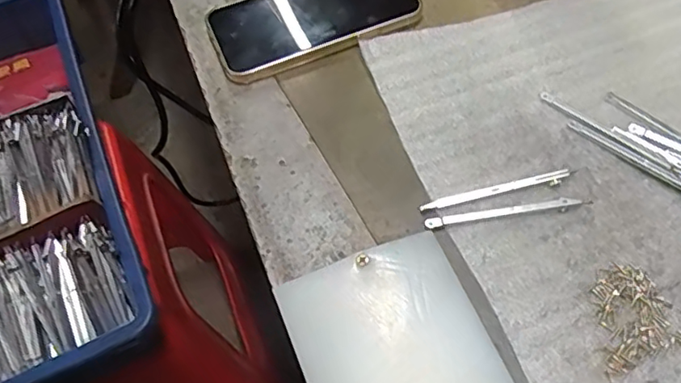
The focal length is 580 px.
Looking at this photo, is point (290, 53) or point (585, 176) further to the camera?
point (290, 53)

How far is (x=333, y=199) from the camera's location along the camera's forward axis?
349 millimetres

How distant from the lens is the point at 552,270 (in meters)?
0.31

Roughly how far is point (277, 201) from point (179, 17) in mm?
177

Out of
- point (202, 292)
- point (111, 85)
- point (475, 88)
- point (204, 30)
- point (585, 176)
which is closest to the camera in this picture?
point (585, 176)

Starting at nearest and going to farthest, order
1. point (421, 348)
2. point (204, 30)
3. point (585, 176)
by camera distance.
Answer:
point (421, 348) < point (585, 176) < point (204, 30)

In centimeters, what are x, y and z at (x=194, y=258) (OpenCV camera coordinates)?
(-26.3, 12.0, 107.8)

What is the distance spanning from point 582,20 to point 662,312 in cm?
21.2

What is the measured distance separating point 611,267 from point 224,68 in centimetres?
27.6

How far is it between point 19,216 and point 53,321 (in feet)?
0.30

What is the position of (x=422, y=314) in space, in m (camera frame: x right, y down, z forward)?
(0.043, 0.064, 0.305)

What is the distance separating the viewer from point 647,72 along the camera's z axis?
0.37m

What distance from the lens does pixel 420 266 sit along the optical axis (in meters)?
0.32

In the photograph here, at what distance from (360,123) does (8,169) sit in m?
0.29

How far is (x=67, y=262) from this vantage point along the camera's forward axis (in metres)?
0.44

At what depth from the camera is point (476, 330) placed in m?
0.30

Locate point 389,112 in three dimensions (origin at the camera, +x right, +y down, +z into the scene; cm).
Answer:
(3.2, -5.1, 37.2)

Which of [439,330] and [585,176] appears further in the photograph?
[585,176]

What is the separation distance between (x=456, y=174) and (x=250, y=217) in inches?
4.89

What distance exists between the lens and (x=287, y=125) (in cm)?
38.1

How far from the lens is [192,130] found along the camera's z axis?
1.11 metres

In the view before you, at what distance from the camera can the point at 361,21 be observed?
407 millimetres
